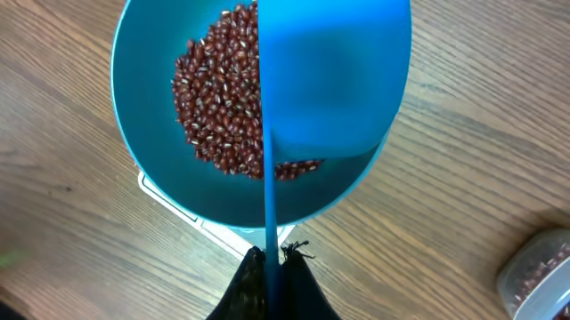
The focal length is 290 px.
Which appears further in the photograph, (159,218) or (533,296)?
(159,218)

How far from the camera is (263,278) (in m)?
0.070

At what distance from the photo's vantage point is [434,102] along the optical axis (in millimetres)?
235

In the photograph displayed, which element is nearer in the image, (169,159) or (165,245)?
(169,159)

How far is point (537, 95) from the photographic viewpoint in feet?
0.723

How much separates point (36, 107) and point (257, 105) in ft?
0.875

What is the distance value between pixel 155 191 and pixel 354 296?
22.0 centimetres

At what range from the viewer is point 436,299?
0.865ft

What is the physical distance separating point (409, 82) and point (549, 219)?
16.0 centimetres

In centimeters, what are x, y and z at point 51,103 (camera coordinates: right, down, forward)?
(-24.7, -5.9, 30.6)

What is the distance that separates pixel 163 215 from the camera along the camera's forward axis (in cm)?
30.4

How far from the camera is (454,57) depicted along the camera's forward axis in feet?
0.743

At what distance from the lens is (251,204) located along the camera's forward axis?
7.93 inches

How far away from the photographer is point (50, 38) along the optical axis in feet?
0.958

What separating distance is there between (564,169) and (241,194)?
0.828 feet

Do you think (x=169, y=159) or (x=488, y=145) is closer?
(x=169, y=159)

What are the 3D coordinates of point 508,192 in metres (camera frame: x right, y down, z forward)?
(0.186, 0.028, 0.236)
